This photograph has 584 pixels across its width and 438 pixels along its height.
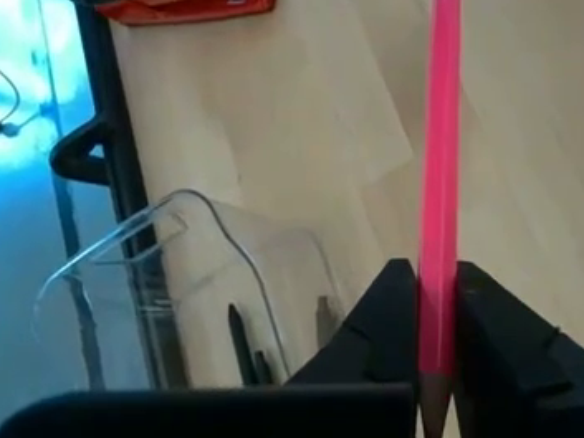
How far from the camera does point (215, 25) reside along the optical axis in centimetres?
47.6

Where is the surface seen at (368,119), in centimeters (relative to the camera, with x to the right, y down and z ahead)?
(5.4, -7.0, 37.2)

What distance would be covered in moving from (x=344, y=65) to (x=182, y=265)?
0.210 metres

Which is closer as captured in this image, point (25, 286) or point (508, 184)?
point (508, 184)

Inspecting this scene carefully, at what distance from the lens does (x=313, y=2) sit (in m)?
0.414

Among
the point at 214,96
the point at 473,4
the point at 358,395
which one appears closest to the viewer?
the point at 358,395

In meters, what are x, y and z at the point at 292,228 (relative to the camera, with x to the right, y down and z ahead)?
(0.002, 0.007, 0.401)

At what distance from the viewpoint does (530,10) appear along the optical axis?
0.309 metres

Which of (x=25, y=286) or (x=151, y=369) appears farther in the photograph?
(x=25, y=286)

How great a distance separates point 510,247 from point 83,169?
0.403 m

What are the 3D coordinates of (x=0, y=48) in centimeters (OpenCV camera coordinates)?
(-127.6, -76.5, 261.7)

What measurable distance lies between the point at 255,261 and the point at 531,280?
20.6 centimetres

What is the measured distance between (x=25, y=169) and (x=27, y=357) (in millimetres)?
741

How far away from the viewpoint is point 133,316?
46.8 cm

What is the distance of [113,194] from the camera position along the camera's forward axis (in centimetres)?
50.8

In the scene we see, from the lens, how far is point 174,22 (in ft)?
1.646

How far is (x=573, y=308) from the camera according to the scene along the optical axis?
277 millimetres

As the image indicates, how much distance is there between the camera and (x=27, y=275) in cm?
226.4

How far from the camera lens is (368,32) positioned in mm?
381

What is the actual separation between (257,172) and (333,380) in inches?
14.65

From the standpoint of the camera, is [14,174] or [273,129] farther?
[14,174]

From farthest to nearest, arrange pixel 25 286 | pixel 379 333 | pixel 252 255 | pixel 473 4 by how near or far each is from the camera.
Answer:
pixel 25 286, pixel 252 255, pixel 473 4, pixel 379 333

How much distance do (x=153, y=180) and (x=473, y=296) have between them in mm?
446
